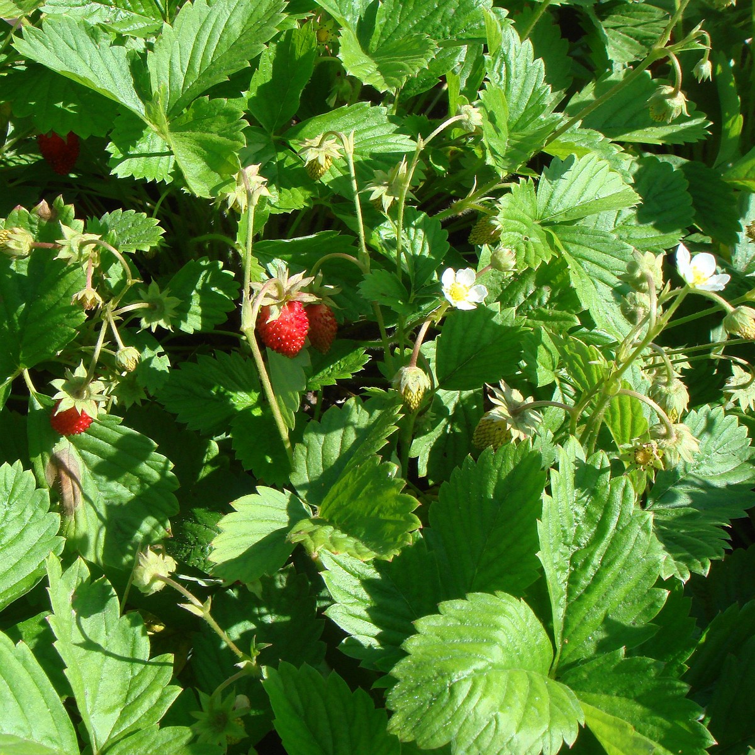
0.03 metres of clearance, enough for the strawberry with visible seeds at [284, 328]?
1: Yes
2: No
1
How long is the white strawberry flower at [699, 270] physically?
0.016 metres
How long is the green leaf at [597, 559] in actual size?
1: 0.030 metres
2: 0.016 metres
3: 0.057 metres
3
What distance separates the white strawberry flower at [699, 270] from the camera?
1: 0.176 metres
2: 0.310 metres
2
Edge to edge, how wide is the green leaf at [597, 559]?
1: 0.032 metres
2: 0.016 metres
1
distance the green leaf at [597, 559] and the white strawberry flower at [699, 270]
1: 0.044 metres
2: 0.086 metres
2
